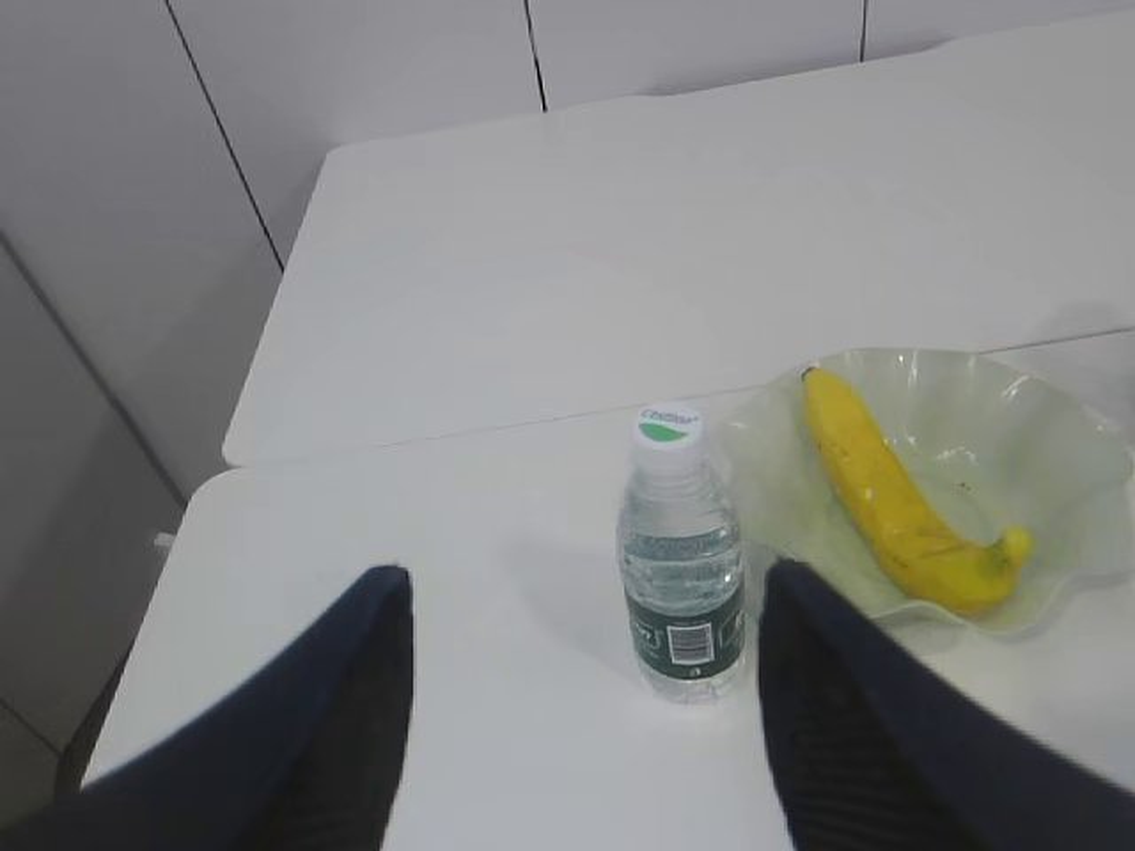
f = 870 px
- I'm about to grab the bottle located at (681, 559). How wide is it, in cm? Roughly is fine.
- 6 cm
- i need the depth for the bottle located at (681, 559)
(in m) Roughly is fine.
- 0.38 m
